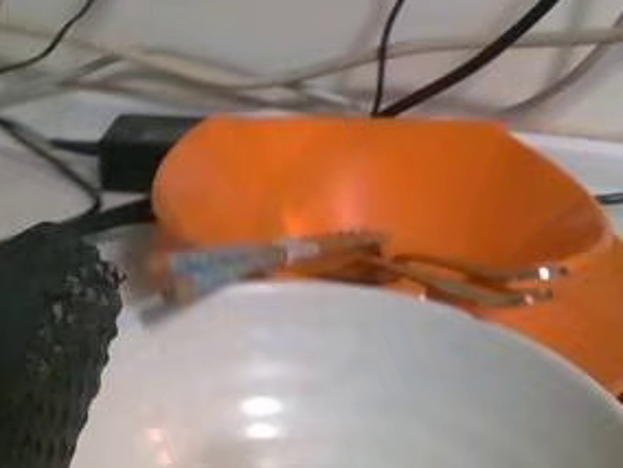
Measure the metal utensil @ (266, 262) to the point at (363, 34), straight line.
around 0.257 metres
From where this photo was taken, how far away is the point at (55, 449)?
around 0.081 metres
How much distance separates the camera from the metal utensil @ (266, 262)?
around 0.286 metres
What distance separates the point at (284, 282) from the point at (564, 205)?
around 0.162 metres
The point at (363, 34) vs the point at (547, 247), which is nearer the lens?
the point at (547, 247)
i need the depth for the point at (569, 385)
around 0.232 metres
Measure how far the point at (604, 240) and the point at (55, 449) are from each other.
around 0.284 metres
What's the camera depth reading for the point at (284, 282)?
around 0.273 metres
